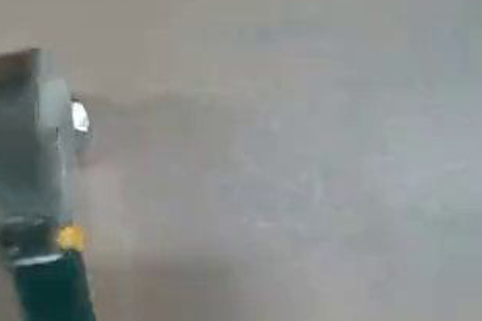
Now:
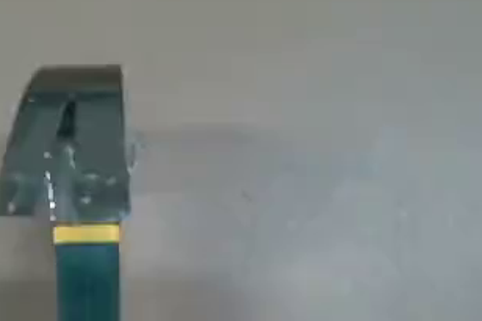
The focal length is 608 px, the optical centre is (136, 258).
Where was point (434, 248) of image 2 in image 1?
[393, 98]
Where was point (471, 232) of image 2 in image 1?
[434, 77]
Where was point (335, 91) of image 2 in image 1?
out of view
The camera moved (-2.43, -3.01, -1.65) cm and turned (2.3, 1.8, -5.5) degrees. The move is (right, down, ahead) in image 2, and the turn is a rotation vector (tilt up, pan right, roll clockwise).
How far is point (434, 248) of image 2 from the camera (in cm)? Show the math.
In image 1: (393, 98)
Lens distortion: small
With the camera's turn undone = (393, 98) rotated by (-2.3, -1.8, 5.5) degrees = (381, 149)
Parallax in y = 149 - 248 = -99 px
Pixels from centre = 149 - 258 = -109 px
Depth = (focal length · move down - pixels from centre · move ahead) / parallax = (608 · (-3.01) - (-109) · (-1.65)) / (-99) = (-1830.08 - 179.85) / (-99) = -2009.93 / (-99) = 20.3 cm
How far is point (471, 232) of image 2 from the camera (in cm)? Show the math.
In image 1: (434, 77)
Lens distortion: small
With the camera's turn undone = (434, 77) rotated by (-2.3, -1.8, 5.5) degrees = (422, 133)
Parallax in y = 133 - 232 = -99 px
Pixels from centre = 133 - 258 = -125 px
Depth = (focal length · move down - pixels from centre · move ahead) / parallax = (608 · (-3.01) - (-125) · (-1.65)) / (-99) = (-1830.08 - 206.25) / (-99) = -2036.33 / (-99) = 20.6 cm
